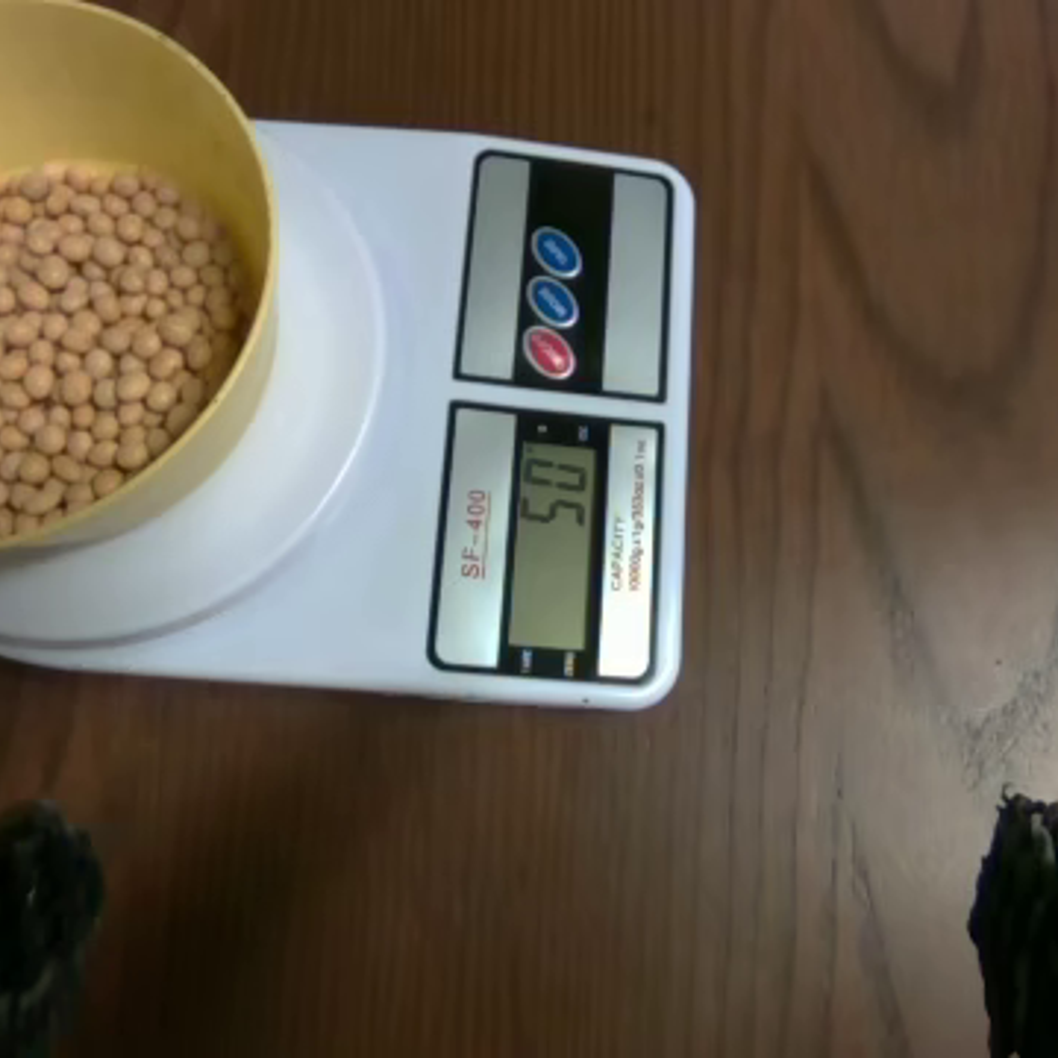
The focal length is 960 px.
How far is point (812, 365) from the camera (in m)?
0.271
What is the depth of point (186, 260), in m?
0.224
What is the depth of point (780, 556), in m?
0.258
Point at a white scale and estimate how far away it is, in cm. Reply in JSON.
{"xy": [424, 545], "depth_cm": 23.5}
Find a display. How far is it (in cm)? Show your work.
Pixel: (553, 465)
Endpoints: (547, 646), (559, 447)
Apparent size = √((559 - 547)² + (646 - 447)²) = 199 px
Actual size ≈ 5.1 cm
Distance = focal length · actual size / apparent size = 960 · 5.1 / 199 = 24.6 cm
